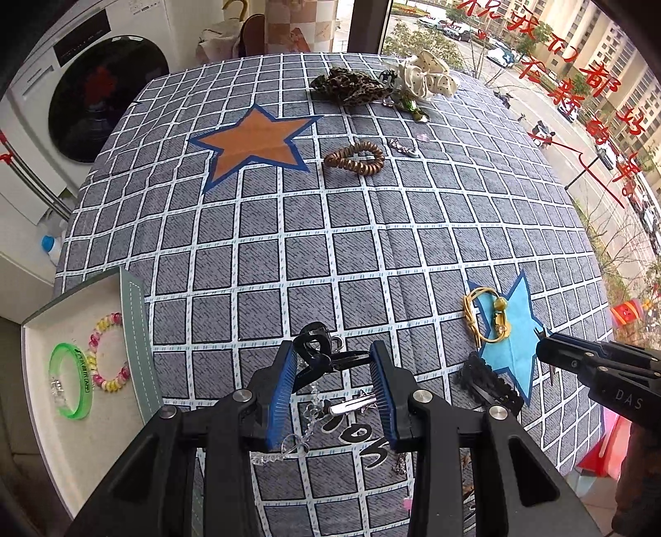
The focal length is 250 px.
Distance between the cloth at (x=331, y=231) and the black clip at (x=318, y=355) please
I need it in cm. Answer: 13 centimeters
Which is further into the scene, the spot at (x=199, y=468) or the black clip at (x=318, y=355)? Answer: the spot at (x=199, y=468)
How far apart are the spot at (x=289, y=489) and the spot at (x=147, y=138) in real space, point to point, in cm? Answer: 43 centimeters
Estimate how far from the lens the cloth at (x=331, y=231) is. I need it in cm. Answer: 21 centimeters
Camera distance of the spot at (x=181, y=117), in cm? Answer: 26 centimeters
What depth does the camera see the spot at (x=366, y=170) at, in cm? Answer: 23 centimeters
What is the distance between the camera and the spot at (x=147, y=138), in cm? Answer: 24 centimeters
